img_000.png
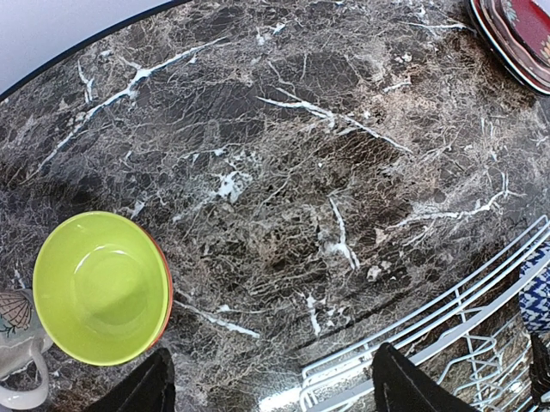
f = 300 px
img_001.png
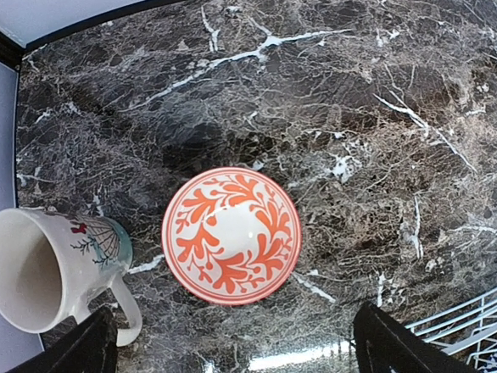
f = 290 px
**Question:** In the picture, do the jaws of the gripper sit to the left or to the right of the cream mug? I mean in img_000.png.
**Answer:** right

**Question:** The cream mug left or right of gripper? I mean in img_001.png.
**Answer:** left

